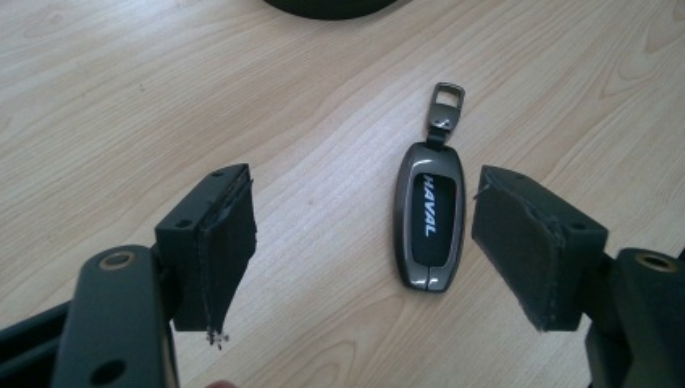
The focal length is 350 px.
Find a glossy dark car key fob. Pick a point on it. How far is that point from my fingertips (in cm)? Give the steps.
Where the fingertips would meet: pixel (358, 178), depth ≈ 10.8 cm
Glossy dark car key fob: pixel (428, 215), depth ≈ 19.9 cm
Ahead = object depth - fingertip depth = 19.9 - 10.8 = 9.1 cm
Right of the fingertips ≈ 4.4 cm
Down from the fingertips ≈ 1.7 cm
Distance = √(ahead² + right² + down²) = √(9.1² + 4.4² + 1.7²) = 10.2 cm
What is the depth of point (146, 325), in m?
0.056
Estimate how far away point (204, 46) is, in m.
0.249
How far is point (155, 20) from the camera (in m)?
0.253
